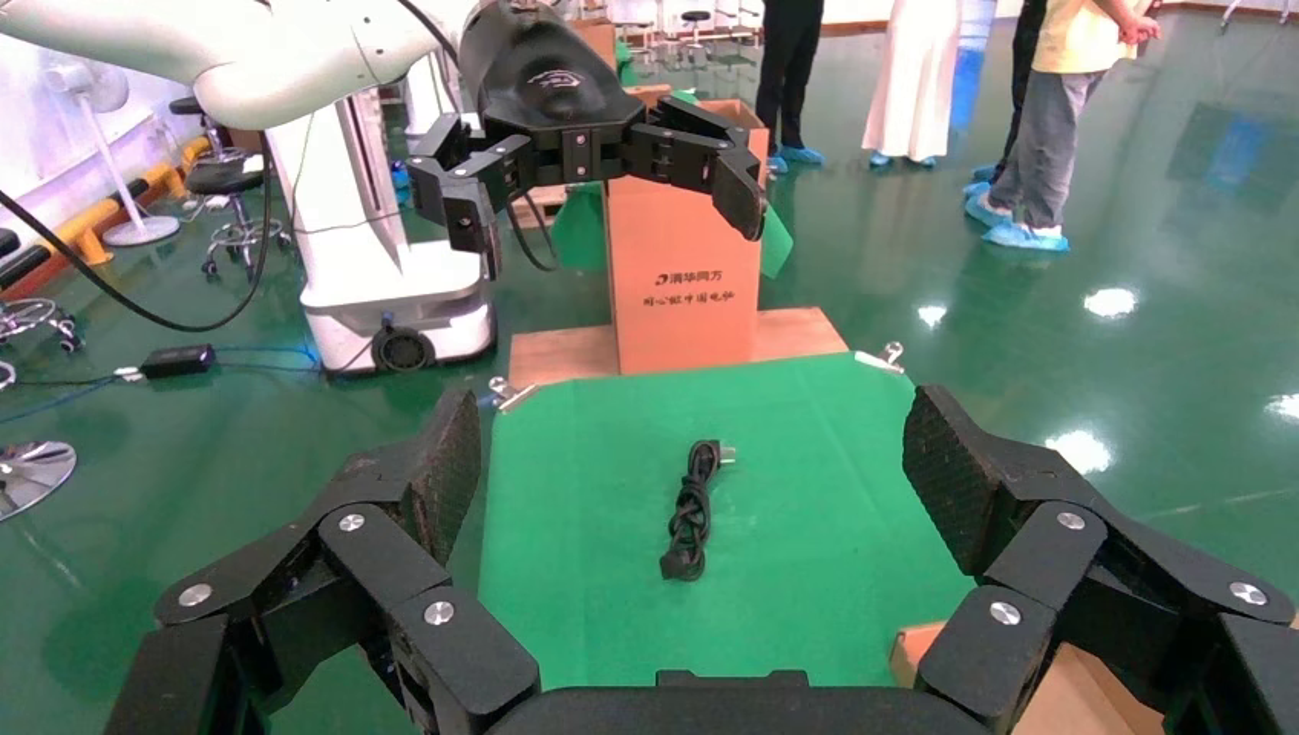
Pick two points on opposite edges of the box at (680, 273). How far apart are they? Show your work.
True span: about 42.3 cm
Endpoints: (611, 277), (759, 270)
Span in pixels = sqrt((759 - 611)^2 + (277 - 270)^2) = 148 px
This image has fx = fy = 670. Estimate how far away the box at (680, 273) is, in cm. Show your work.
Depth = focal length * true span / span in pixels = 670 * 42.3 / 148 = 191.5 cm
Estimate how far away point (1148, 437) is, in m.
1.784
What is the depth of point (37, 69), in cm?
309.5
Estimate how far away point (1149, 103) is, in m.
4.352
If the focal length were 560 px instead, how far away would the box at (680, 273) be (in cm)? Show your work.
Depth = focal length * true span / span in pixels = 560 * 42.3 / 148 = 160.1 cm
